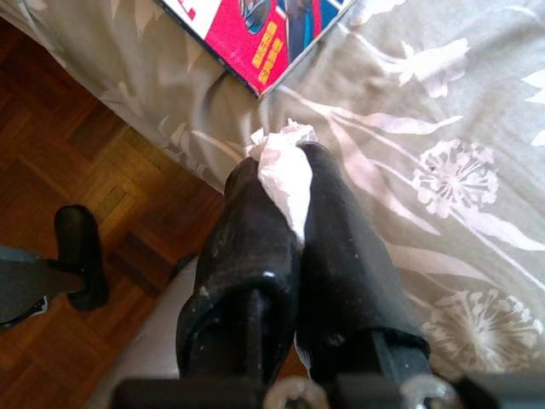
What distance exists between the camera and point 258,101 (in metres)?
0.237

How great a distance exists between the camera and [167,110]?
258 millimetres

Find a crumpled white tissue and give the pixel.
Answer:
[285, 170]

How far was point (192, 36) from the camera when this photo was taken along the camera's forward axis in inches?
8.75

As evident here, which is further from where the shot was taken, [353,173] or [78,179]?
[78,179]

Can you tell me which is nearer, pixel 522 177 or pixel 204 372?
pixel 204 372

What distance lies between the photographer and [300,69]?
8.85 inches

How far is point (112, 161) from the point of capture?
672mm

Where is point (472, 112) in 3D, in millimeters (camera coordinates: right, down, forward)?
(142, -62, 240)

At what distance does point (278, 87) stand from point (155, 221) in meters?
0.525

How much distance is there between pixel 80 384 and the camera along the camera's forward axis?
70.5 cm

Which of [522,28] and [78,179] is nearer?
[522,28]

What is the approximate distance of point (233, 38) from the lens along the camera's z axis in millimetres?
220

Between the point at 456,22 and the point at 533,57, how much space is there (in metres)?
0.061

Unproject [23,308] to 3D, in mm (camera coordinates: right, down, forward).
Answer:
(-337, 146, 464)

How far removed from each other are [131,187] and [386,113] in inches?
22.35

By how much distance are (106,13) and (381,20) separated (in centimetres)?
18.9

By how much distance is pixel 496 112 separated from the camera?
0.791 feet
